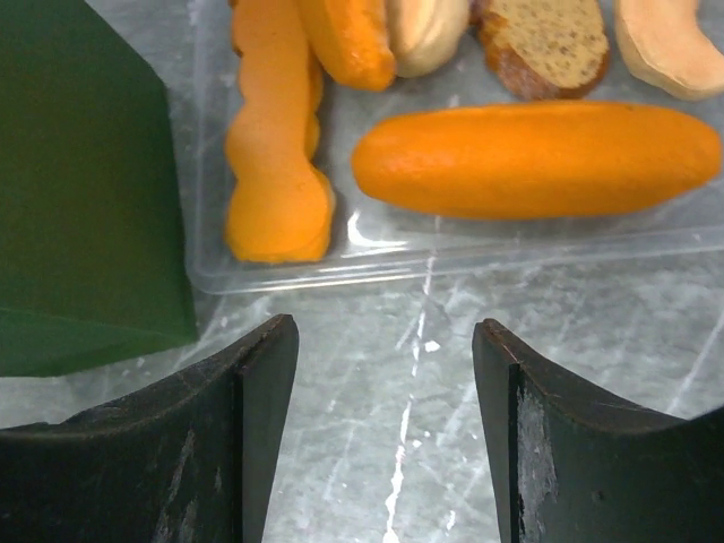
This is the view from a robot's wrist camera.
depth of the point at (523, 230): 31.2 cm
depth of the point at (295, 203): 32.1 cm
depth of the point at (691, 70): 27.5 cm
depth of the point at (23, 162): 23.0 cm
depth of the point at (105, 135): 30.0 cm
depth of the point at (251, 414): 11.1 cm
